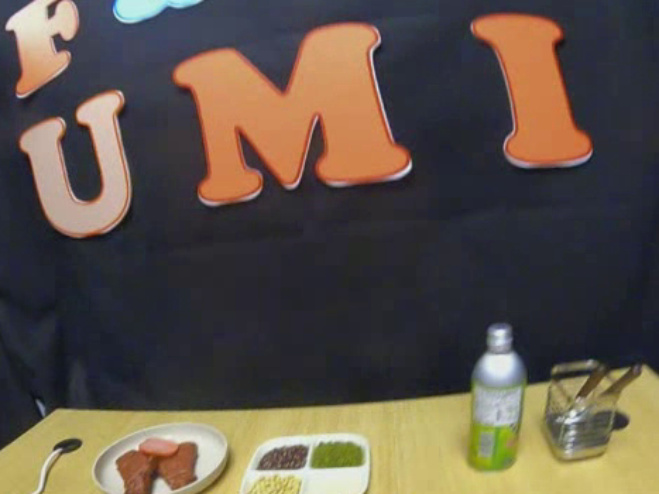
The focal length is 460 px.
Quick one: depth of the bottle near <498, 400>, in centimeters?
44.7 cm
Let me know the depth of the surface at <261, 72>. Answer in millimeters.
748 mm
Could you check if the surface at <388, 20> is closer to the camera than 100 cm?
yes
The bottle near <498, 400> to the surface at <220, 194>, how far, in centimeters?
58.8 cm
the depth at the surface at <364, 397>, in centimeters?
78.5 cm
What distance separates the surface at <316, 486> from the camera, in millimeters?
466 mm
